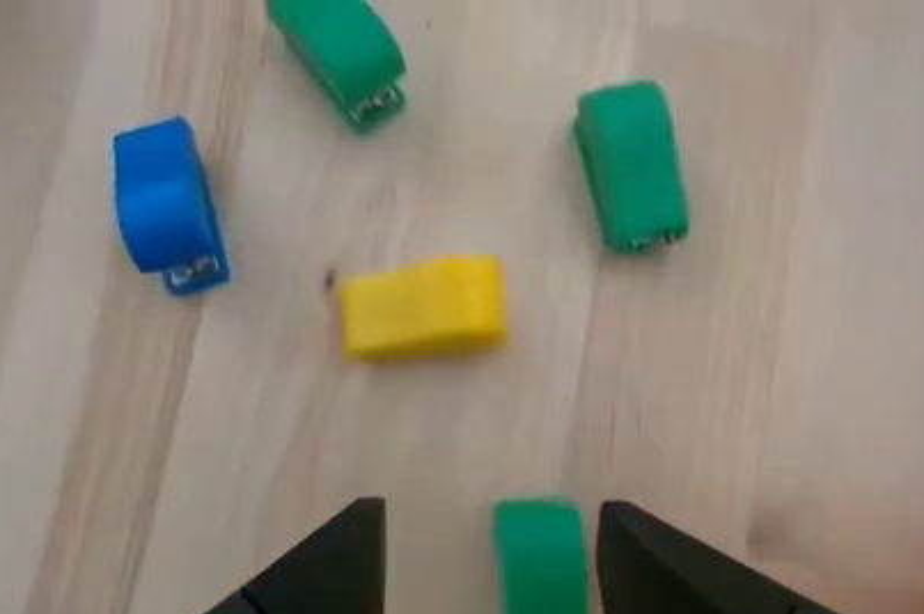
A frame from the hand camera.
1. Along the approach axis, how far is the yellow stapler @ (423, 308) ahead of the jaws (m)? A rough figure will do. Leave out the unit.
0.06
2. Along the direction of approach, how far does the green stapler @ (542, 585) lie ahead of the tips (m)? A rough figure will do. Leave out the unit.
0.04
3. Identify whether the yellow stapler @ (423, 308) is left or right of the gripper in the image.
left
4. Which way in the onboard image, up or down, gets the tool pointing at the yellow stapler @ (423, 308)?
up
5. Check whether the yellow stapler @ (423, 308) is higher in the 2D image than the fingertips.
yes
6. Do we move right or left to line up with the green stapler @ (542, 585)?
right
